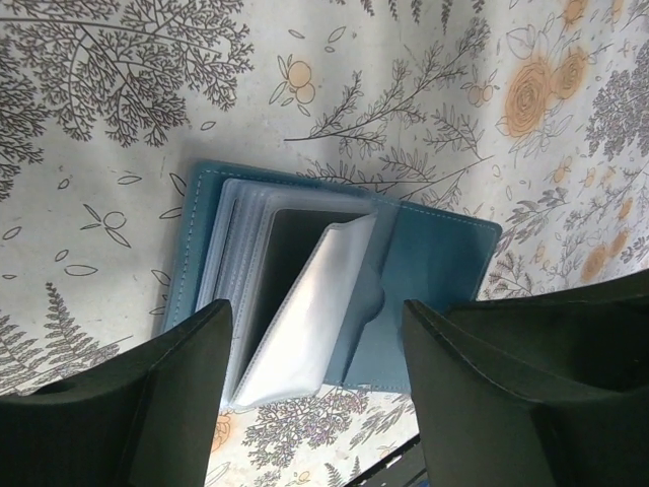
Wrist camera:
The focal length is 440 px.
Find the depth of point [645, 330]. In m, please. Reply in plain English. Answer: From where the picture was taken, point [645, 330] is about 0.173 m away.
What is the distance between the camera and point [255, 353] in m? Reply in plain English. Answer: Along the camera's viewing axis, point [255, 353] is 0.176 m out.
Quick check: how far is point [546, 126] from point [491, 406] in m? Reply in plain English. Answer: Point [546, 126] and point [491, 406] sit about 0.251 m from each other.
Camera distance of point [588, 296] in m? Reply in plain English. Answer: The camera is separated from point [588, 296] by 0.183 m.
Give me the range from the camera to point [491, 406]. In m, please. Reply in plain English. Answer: Point [491, 406] has a depth from the camera of 0.072 m.
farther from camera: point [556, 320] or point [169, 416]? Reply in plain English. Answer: Between point [556, 320] and point [169, 416], the greater distance from the camera belongs to point [556, 320].
